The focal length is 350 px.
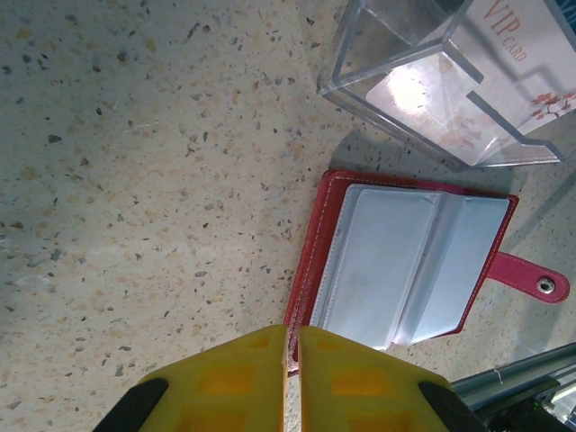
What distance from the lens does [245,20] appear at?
0.350 feet

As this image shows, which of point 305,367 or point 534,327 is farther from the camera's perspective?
point 534,327

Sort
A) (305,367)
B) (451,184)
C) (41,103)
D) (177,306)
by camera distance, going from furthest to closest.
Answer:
(451,184)
(177,306)
(41,103)
(305,367)

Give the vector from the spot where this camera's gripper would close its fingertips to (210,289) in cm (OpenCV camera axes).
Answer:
(-3.2, -0.5, 4.4)

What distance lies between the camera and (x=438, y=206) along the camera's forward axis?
0.177 m

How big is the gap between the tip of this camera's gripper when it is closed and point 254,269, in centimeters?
5.5

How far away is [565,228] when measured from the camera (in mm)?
295

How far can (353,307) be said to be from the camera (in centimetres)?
17.2

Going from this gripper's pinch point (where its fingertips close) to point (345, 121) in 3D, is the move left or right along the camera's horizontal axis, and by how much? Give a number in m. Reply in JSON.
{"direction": "right", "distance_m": 0.022}

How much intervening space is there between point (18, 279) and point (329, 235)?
0.108 meters

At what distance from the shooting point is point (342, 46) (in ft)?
0.414

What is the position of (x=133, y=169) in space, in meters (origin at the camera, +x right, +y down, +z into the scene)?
(-0.047, -0.014, 0.107)

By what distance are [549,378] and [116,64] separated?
57.6cm

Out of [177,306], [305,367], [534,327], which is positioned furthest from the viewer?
[534,327]

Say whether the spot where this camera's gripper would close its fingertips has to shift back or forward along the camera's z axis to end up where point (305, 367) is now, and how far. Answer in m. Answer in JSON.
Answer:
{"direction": "back", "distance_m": 0.025}

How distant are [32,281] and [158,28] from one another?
83mm

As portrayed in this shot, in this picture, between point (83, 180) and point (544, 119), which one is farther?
point (544, 119)

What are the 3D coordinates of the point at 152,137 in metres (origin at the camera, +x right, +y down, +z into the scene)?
(-0.041, -0.024, 0.106)

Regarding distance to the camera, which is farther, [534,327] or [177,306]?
[534,327]

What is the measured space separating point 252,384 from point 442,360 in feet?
0.838

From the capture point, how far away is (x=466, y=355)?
11.43 inches

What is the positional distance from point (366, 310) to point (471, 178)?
9.6 centimetres

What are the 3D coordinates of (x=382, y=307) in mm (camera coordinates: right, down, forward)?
(49, 48, 184)

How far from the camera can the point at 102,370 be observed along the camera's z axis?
12.7 centimetres

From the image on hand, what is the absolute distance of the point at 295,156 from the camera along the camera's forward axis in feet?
0.440

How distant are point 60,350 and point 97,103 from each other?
8.3 centimetres

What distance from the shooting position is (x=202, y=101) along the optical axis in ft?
0.359
